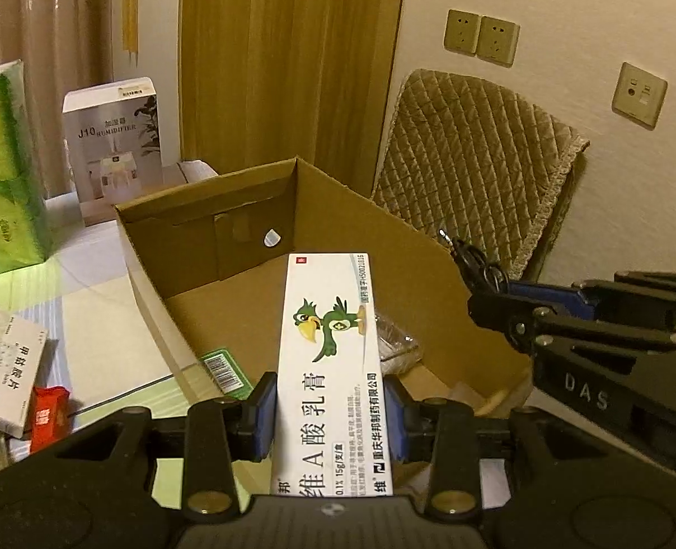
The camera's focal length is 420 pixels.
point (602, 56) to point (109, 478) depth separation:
45.6 centimeters
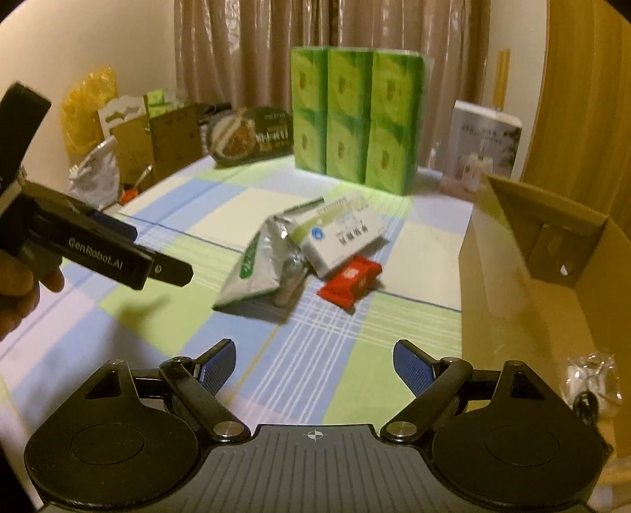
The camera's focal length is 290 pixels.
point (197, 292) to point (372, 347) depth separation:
5.1 centimeters
